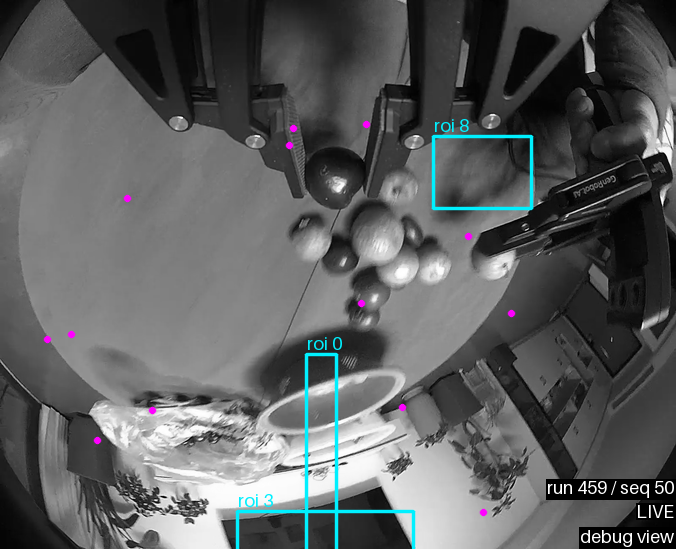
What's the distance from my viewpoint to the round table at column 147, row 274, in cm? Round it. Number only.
16

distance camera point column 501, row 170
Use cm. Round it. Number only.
22

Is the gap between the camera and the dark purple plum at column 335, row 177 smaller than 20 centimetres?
Yes

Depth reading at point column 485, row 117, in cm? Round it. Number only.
6

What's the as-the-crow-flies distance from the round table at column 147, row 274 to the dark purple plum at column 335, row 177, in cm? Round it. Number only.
16

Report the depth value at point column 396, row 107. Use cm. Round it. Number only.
7

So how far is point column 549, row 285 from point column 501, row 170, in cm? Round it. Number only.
304

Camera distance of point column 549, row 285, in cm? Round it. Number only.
221

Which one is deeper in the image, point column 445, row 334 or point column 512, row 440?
point column 512, row 440

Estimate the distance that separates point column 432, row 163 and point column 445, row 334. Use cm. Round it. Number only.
31

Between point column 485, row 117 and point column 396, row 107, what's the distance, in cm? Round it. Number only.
3

